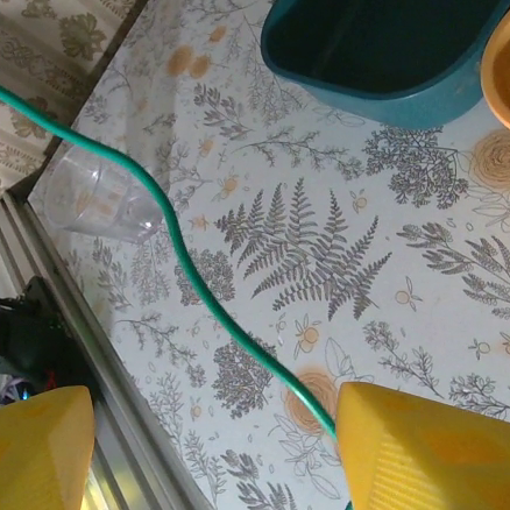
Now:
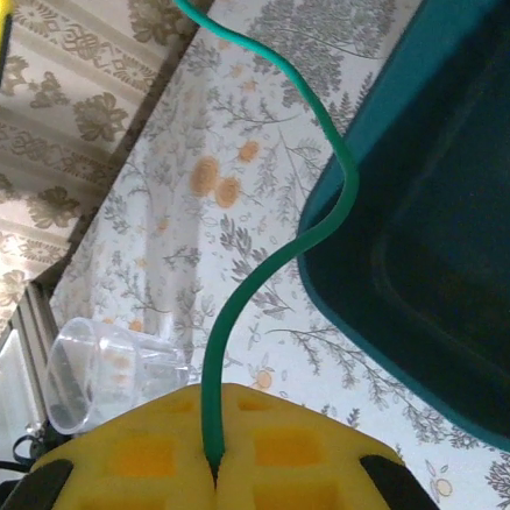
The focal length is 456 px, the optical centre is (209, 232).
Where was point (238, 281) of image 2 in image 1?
[208, 125]
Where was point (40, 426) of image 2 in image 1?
[20, 294]
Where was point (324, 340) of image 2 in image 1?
[277, 142]
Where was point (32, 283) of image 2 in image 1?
[7, 191]
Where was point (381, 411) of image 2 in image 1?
[319, 172]
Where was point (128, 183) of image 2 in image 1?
[109, 84]
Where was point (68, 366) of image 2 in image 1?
[65, 187]
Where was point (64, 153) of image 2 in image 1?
[48, 64]
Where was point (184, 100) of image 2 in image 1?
[161, 10]
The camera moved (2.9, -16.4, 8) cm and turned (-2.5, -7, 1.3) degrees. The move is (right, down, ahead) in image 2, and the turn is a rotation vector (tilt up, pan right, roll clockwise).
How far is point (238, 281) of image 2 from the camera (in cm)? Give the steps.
Match in image 1: (208, 125)
Lens distortion: small
With the camera's turn undone = (208, 125) rotated by (2.5, 7, -1.3) degrees = (262, 102)
Parallax in y = 102 - 281 = -179 px
Pixels from centre = 102 - 232 = -130 px
Depth = (focal length * move down - pixels from centre * move ahead) / parallax = (456 * (-16.4) - (-130) * 8) / (-179) = (-7478.4 - (-1040)) / (-179) = -6438.4 / (-179) = 36.0 cm
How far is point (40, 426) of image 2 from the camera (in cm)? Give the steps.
Match in image 1: (20, 294)
Lens distortion: small
With the camera's turn undone = (20, 294) rotated by (2.5, 7, -1.3) degrees = (84, 275)
Parallax in y = 275 - 426 = -151 px
Pixels from centre = 275 - 232 = 43 px
Depth = (focal length * move down - pixels from centre * move ahead) / parallax = (456 * (-16.4) - 43 * 8) / (-151) = (-7478.4 - 344) / (-151) = -7822.4 / (-151) = 51.8 cm
